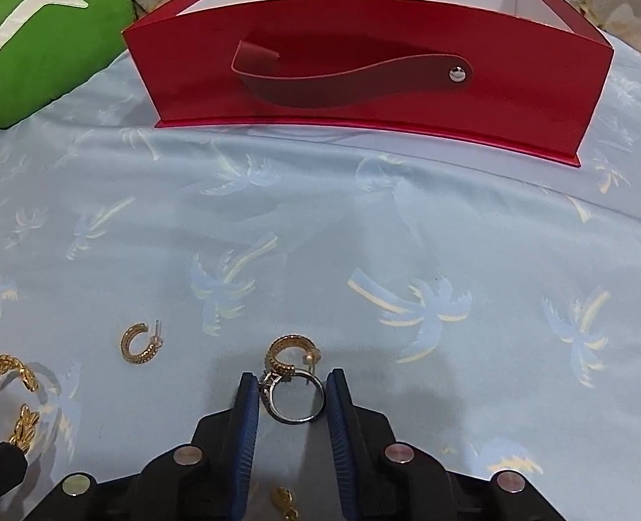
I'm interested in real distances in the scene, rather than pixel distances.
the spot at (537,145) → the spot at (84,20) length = 590 mm
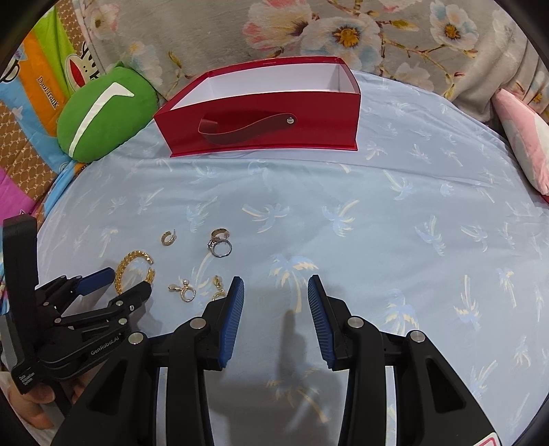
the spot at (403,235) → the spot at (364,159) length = 135 mm
